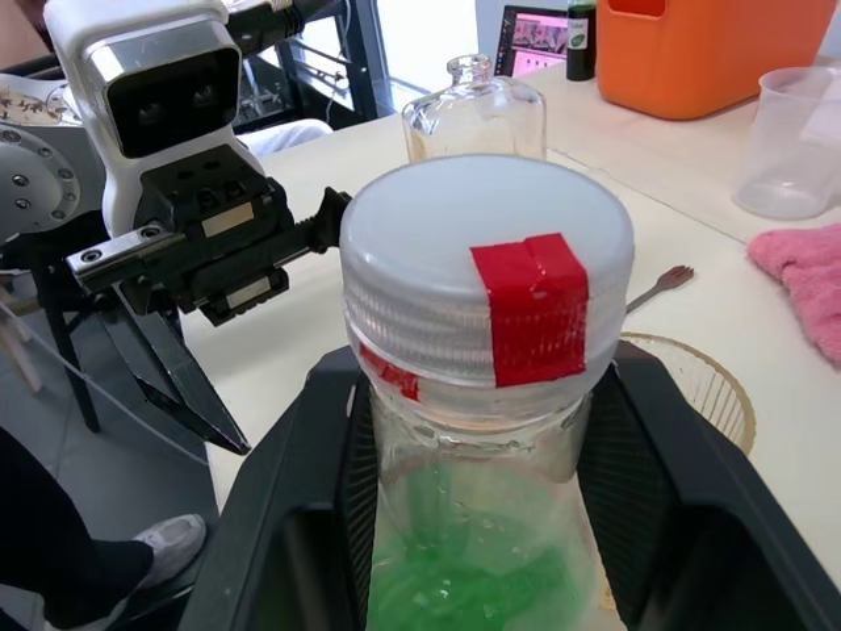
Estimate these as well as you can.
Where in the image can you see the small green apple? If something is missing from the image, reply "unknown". unknown
Give the pixel coordinates of the cap. If something is missing from the image, reply "unknown". (x=486, y=283)
